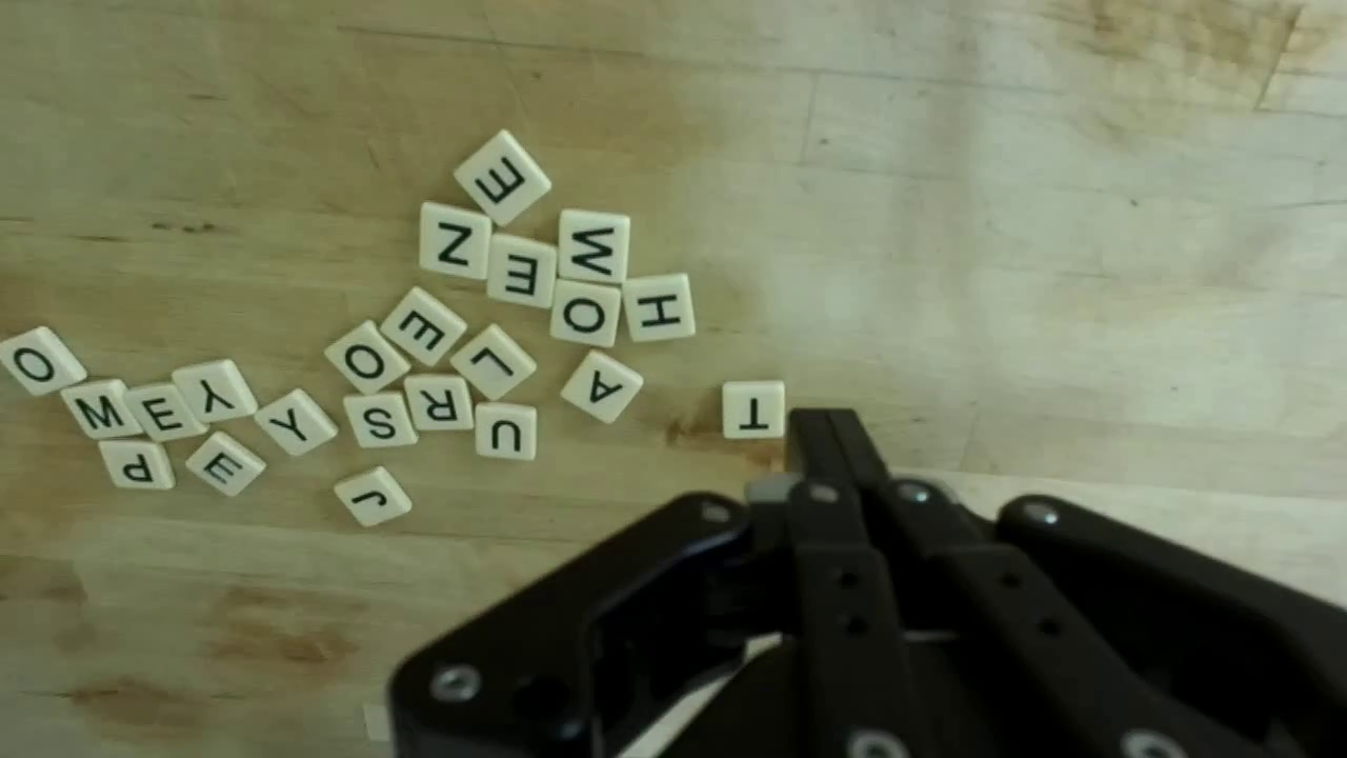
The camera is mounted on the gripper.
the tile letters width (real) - 0.019 metres
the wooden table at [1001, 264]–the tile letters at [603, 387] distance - 0.118 metres
